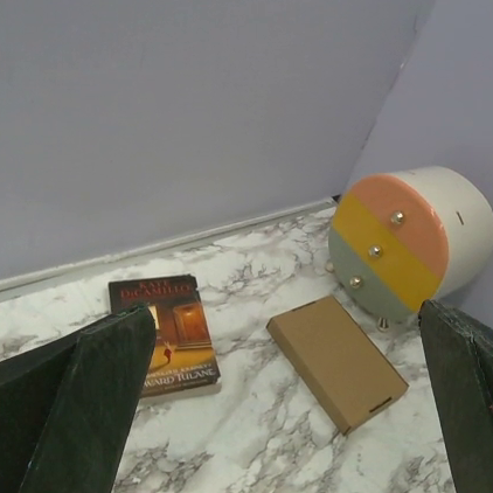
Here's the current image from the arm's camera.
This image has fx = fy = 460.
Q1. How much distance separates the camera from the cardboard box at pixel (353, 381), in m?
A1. The cardboard box at pixel (353, 381) is at a depth of 0.679 metres.

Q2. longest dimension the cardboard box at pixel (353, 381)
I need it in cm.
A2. End to end, the cardboard box at pixel (353, 381) spans about 20.0 centimetres.

